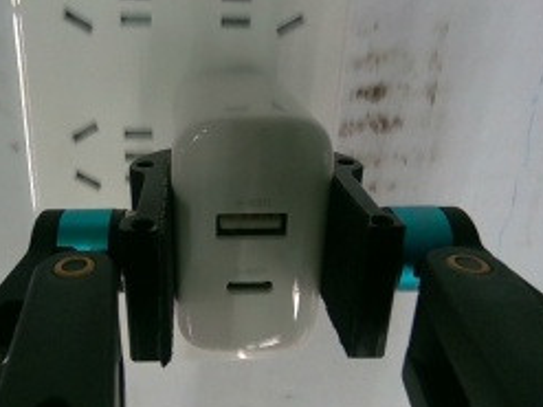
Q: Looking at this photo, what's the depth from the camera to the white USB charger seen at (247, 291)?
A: 100 mm
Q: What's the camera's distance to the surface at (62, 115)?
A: 121 mm
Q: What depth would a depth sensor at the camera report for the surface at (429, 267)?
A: 79 mm
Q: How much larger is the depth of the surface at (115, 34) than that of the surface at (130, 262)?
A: 36 mm
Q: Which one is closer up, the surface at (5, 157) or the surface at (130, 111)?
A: the surface at (130, 111)
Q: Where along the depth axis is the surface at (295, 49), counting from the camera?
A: 128 mm
